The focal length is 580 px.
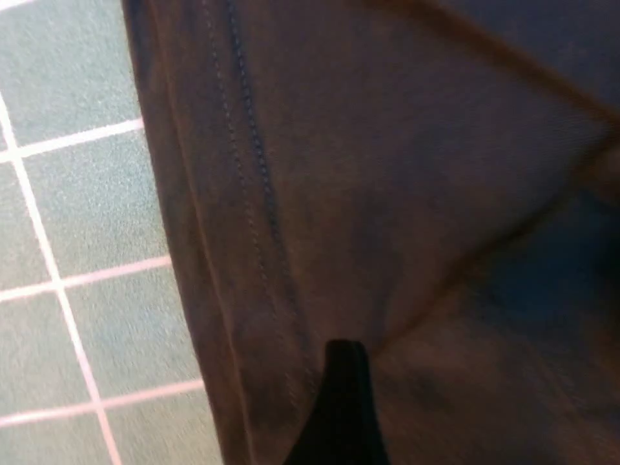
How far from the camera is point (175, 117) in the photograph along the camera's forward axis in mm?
156

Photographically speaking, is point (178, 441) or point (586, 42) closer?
point (586, 42)

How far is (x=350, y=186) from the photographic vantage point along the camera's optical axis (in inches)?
6.28

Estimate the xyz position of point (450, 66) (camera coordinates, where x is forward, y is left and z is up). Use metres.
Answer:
(0.153, -0.036, 0.043)

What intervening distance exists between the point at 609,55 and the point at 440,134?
1.74 inches

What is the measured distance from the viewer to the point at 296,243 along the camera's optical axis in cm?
16.3

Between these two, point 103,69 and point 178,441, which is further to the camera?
point 178,441

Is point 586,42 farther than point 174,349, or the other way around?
point 174,349

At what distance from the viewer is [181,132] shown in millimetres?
157

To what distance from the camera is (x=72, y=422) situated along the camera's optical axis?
0.581 feet

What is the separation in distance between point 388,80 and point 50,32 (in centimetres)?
9.1

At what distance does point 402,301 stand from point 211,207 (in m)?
0.060

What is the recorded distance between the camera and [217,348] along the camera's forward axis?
6.71 inches

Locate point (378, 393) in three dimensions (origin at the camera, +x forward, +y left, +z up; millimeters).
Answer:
(170, -20, -47)

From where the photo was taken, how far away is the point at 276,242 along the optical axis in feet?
0.534

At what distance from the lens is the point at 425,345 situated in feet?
0.551

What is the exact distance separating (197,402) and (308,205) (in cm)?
6.9

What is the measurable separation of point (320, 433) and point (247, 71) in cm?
10.1

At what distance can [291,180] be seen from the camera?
0.160 metres

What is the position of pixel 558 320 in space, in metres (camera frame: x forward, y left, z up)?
(0.164, -0.068, -0.024)

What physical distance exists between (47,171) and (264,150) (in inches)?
2.43
